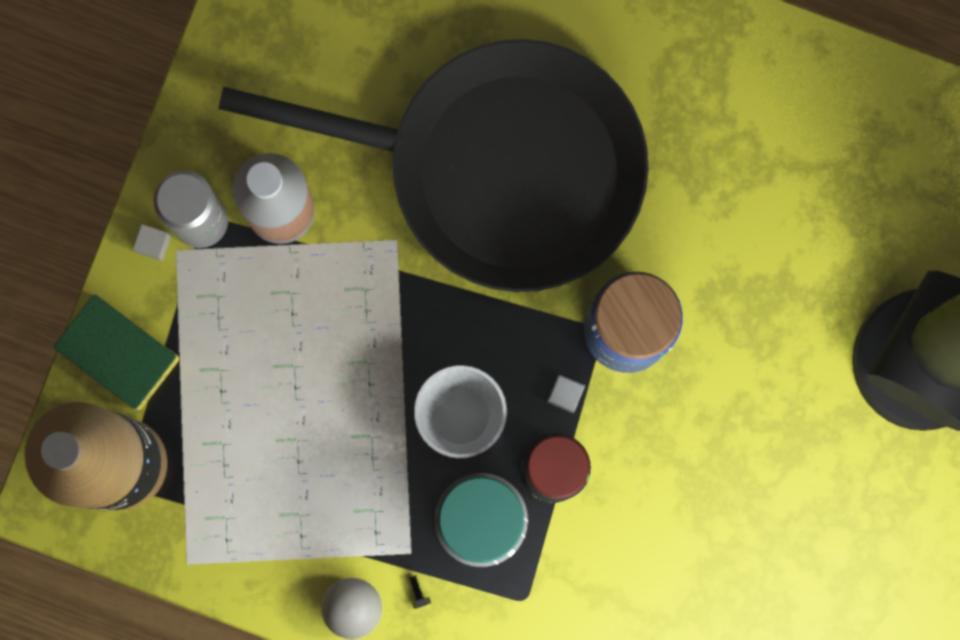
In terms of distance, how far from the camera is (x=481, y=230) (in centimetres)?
209.9

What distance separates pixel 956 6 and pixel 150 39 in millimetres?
1017

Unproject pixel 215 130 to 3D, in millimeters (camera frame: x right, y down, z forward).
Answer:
(-253, -181, 2112)

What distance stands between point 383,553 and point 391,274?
0.26m

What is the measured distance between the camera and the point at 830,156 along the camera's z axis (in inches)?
83.18

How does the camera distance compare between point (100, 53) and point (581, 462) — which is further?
point (100, 53)

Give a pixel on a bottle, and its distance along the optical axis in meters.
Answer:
[274, 198], 1.950 meters

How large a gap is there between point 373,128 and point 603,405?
1.112ft

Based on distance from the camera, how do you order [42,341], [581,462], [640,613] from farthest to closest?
[42,341], [640,613], [581,462]

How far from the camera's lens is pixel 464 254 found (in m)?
2.09

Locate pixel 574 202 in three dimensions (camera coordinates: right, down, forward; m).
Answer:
(0.090, -0.112, 2.103)

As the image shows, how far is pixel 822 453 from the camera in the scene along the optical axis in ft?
6.84

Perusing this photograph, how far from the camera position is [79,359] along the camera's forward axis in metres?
2.06

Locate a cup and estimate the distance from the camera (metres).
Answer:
(460, 411), 2.082 metres

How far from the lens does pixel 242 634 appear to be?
8.866 ft

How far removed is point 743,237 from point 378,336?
36.0 cm

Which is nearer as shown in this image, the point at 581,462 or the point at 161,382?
the point at 581,462

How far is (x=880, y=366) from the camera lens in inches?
77.18

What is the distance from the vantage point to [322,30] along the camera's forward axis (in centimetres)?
212.2
